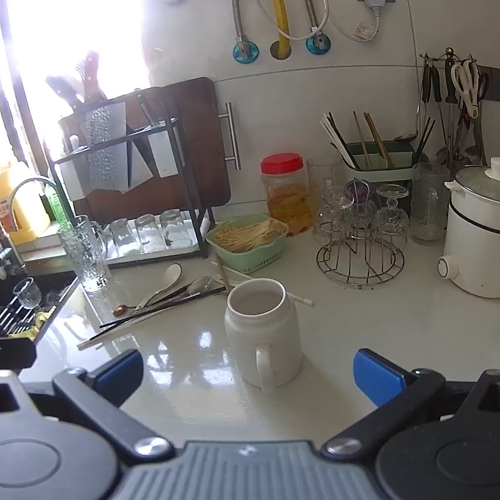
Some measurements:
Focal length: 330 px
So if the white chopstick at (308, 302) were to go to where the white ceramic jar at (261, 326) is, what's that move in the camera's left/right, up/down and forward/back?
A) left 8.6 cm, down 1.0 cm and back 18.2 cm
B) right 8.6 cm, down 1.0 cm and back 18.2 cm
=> A
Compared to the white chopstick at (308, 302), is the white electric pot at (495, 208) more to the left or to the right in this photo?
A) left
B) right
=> B
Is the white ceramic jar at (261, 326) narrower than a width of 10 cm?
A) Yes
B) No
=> A
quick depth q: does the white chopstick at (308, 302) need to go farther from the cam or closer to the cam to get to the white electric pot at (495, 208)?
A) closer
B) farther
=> A
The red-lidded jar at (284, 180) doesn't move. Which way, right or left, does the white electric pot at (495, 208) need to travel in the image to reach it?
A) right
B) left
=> B
